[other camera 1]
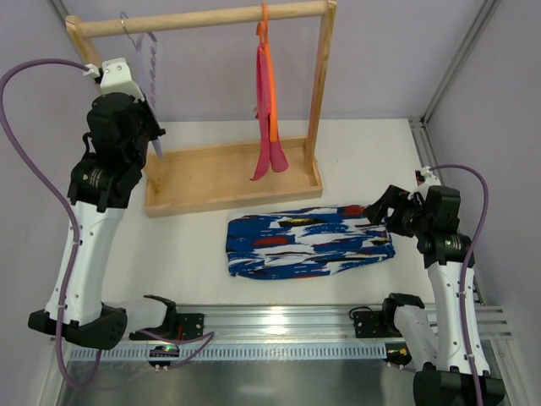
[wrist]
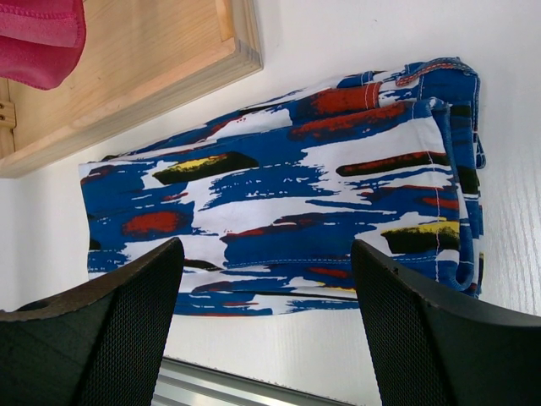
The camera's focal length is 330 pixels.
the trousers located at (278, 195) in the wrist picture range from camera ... 32 centimeters
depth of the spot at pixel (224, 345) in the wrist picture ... 39 centimeters
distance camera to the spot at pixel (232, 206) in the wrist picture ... 36 centimeters
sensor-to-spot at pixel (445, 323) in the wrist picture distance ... 7 centimeters
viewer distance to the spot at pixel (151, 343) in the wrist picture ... 11 centimeters
